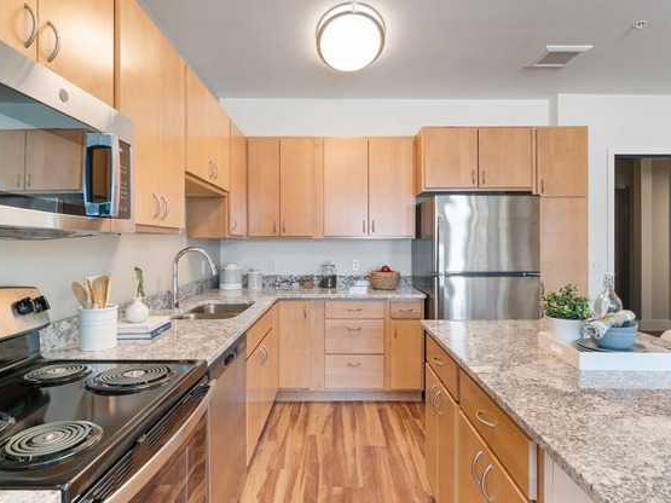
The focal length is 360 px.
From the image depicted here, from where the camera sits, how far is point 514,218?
275 centimetres

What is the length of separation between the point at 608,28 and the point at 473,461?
2757mm

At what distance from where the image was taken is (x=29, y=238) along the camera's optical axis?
1.21 meters

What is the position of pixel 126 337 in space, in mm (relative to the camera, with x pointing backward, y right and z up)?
(-1540, -894, -370)

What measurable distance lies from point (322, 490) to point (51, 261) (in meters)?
1.68

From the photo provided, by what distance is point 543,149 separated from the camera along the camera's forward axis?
2924 mm

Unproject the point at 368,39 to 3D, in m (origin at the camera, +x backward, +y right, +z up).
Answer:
(-2.01, 0.19, 1.20)

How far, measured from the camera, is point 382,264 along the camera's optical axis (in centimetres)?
348

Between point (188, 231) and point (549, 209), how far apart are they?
115 inches

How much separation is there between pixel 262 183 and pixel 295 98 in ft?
2.99

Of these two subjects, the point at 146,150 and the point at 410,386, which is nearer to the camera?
the point at 146,150

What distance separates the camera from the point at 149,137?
1.49 meters

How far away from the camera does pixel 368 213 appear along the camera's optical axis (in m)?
3.16

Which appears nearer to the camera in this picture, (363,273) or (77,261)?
(77,261)

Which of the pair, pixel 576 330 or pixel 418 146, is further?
pixel 418 146

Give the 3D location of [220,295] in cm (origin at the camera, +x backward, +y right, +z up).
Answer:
(-284, -91, -35)

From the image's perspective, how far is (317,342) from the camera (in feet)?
9.55

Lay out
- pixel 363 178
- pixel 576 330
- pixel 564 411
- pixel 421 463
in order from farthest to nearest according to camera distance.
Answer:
pixel 363 178 > pixel 421 463 > pixel 576 330 > pixel 564 411

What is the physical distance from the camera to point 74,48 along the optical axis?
1.07m

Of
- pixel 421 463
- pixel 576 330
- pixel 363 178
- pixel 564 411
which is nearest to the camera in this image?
pixel 564 411

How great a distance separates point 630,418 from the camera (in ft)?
2.58

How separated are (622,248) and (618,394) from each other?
10.2 ft

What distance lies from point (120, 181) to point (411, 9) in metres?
1.87
